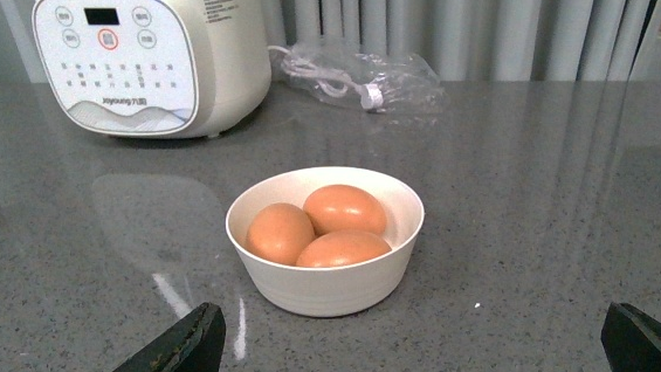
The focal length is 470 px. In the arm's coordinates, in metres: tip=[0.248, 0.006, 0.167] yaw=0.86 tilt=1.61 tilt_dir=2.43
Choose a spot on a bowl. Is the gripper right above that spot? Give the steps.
Bowl: pixel (325, 289)
Spot straight below the gripper: below the image
Offset right in the image ≈ -0.032 m
Offset up in the image ≈ 0.118 m
Image right, in the arm's axes = (cos(yaw), sin(yaw)) = (cos(0.86), sin(0.86)) = (0.652, 0.758)
Image up, in the arm's axes = (-sin(yaw), cos(yaw)) = (-0.758, 0.652)
Move = offset right × image right + offset up × image up = -0.032 × (0.652, 0.758) + 0.118 × (-0.758, 0.652) = (-0.110, 0.053) m
New position = tip + move = (0.248, 0.006) + (-0.110, 0.053) = (0.138, 0.059) m
Length of the move = √((-0.110)² + 0.053²) = 0.122 m
Lined up (within 0.02 m)? 0.122 ≥ 0.02, so no
